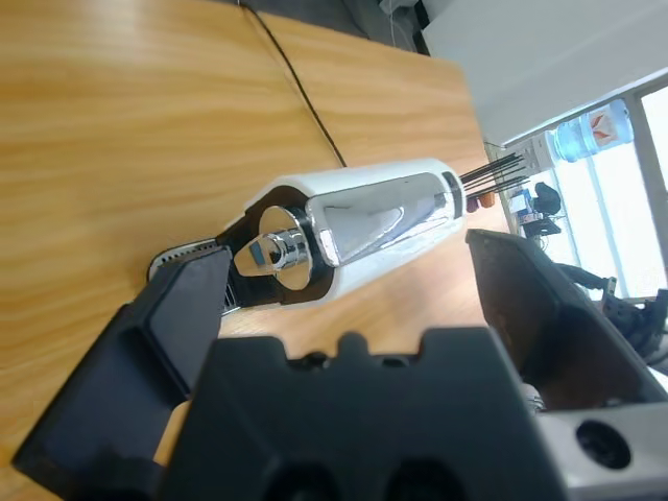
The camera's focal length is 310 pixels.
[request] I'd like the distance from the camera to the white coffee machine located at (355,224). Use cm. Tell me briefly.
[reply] 21.9 centimeters, roughly.
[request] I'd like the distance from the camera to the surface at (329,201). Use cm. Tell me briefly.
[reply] 21.0 centimeters, roughly.
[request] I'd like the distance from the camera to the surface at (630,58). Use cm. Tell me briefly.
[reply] 172.7 centimeters, roughly.
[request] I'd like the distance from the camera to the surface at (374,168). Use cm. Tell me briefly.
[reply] 25.7 centimeters, roughly.
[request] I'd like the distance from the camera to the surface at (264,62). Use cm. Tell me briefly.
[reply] 46.0 centimeters, roughly.
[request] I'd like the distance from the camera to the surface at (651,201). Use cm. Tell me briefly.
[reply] 205.6 centimeters, roughly.
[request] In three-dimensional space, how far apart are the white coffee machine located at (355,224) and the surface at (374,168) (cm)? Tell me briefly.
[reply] ~6.7 centimeters
